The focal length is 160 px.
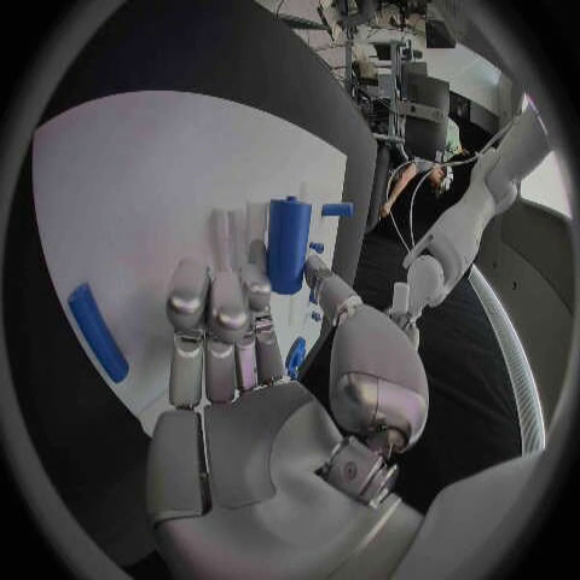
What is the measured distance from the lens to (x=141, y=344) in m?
0.085

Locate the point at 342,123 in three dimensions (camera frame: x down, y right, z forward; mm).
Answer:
(-237, 102, 223)

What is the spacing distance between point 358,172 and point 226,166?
0.383 m

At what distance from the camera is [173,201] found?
0.266 feet

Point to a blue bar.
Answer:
[97, 332]

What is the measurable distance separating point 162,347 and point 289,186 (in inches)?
6.74

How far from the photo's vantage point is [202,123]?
77 millimetres

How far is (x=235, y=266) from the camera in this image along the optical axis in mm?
138

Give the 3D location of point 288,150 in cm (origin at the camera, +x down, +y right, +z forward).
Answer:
(-11.5, 0.3, 14.5)

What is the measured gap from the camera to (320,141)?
0.186 meters

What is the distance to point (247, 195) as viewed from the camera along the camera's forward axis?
12.6 centimetres

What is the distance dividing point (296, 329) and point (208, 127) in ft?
0.905

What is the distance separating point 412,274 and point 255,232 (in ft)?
0.984

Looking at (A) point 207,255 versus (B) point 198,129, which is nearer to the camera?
(B) point 198,129

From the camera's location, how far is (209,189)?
9.9cm

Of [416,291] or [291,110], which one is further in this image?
[416,291]

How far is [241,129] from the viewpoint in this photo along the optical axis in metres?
0.100

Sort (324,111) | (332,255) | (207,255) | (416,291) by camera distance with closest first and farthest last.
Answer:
(207,255) → (324,111) → (416,291) → (332,255)
